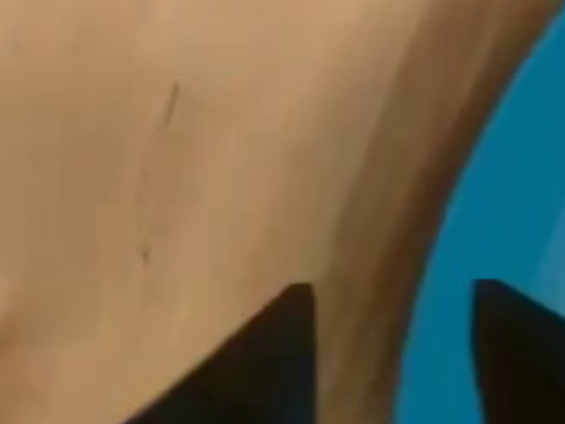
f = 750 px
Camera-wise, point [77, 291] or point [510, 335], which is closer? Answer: point [510, 335]
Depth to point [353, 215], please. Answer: 0.150 meters
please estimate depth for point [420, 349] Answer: 0.144 meters
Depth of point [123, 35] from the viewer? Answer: 0.126 meters
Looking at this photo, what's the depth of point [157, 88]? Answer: 0.131 meters
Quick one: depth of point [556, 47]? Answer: 0.143 meters
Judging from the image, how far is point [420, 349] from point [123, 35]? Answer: 0.079 meters
